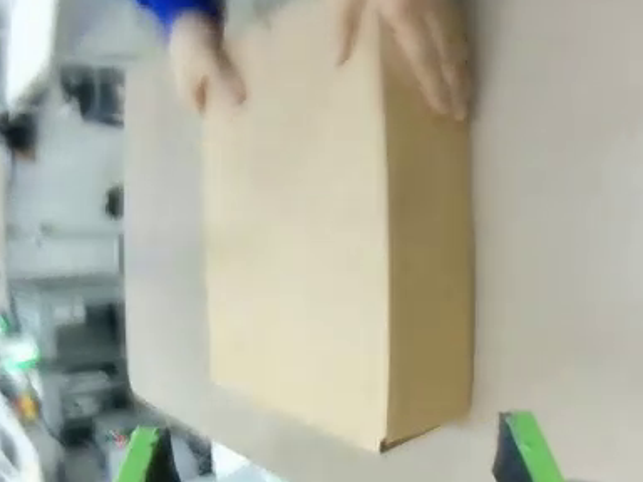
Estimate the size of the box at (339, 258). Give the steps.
Real size: about 32.2 cm
Edge pixels: (331, 16), (345, 440)
Size in pixels = sqrt((345 - 331)^2 + (440 - 16)^2) = 424 px
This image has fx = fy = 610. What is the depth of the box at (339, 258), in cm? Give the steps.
Distance from the camera = focal length * real size / size in pixels = 610 * 32.2 / 424 = 46.3 cm
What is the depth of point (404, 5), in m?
0.392
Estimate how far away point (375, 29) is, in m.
0.420
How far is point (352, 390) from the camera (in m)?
0.439
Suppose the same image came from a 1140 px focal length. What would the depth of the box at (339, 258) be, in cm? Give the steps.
Distance from the camera = focal length * real size / size in pixels = 1140 * 32.2 / 424 = 86.6 cm
